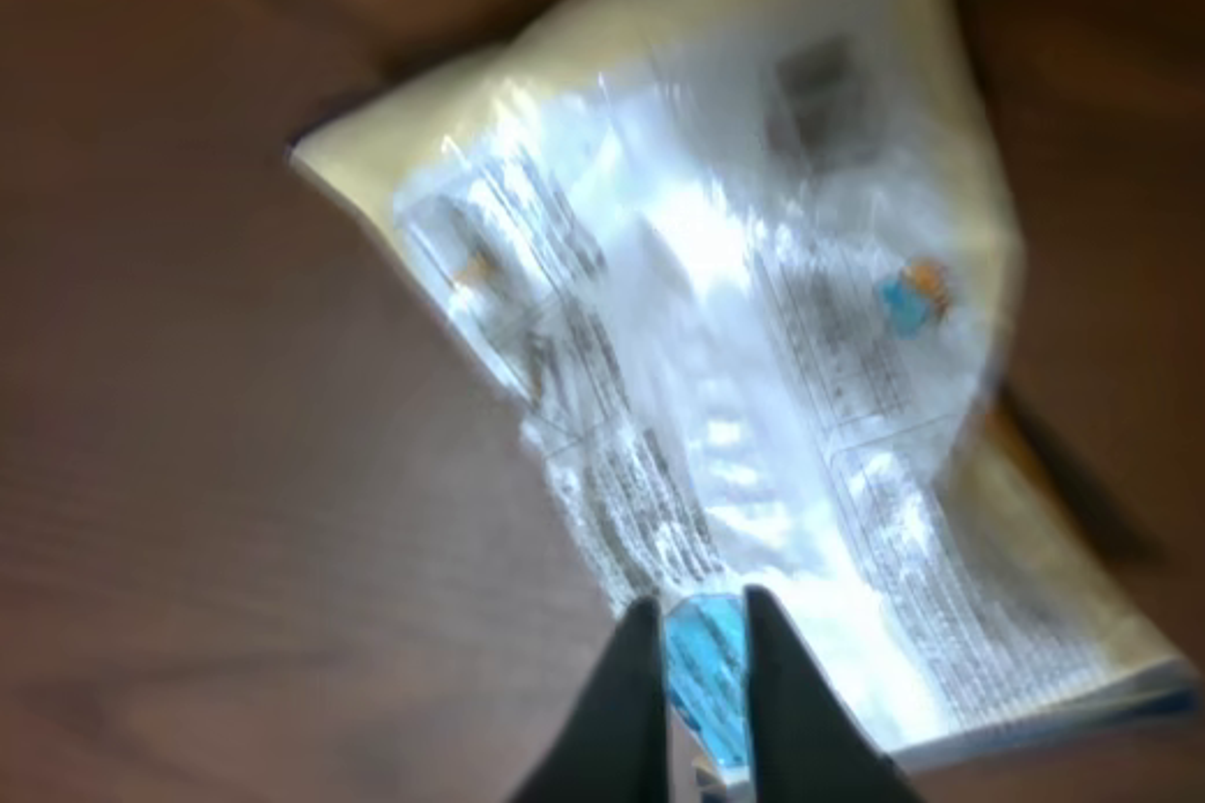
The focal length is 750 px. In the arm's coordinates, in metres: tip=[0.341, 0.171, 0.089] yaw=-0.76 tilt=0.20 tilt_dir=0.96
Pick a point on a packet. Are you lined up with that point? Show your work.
Packet: at (736, 364)
Going straight down, the gripper lands at: (695, 445)
Gap right in the image ~ 0.010 m
Gap up in the image ~ 0.020 m
Image right, in the arm's axes = (cos(yaw), sin(yaw)) = (cos(-0.76), sin(-0.76)) = (0.725, -0.689)
Image up, in the arm's axes = (-sin(yaw), cos(yaw)) = (0.689, 0.725)
Move = gap right * image right + gap up * image up = 0.010 * (0.725, -0.689) + 0.020 * (0.689, 0.725) = (0.021, 0.008) m
Target = tip + move = (0.341, 0.171) + (0.021, 0.008) = (0.362, 0.179) m
Length of the move = sqrt(0.021**2 + 0.008**2) = 0.022 m
Lined up (within 0.02 m)? 0.022 >= 0.02, so no
